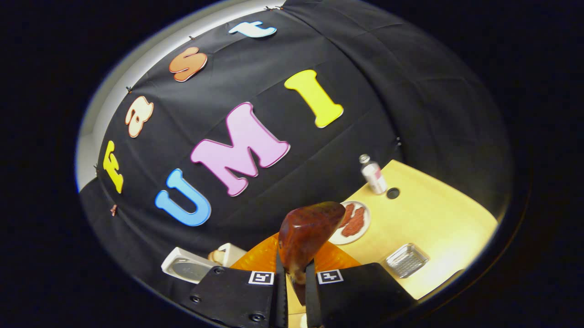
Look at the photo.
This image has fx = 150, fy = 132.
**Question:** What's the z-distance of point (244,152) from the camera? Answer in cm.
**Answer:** About 58.7 cm from the camera.

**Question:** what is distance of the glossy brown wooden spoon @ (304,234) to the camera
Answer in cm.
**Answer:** About 6.5 cm from the camera.

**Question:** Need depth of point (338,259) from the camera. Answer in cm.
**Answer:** It's about 7.9 cm away.

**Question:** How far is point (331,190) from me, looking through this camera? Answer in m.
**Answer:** Looks like 0.712 m.

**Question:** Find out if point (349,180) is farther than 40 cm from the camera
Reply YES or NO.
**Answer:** YES.

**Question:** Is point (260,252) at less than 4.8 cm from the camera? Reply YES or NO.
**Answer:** NO.

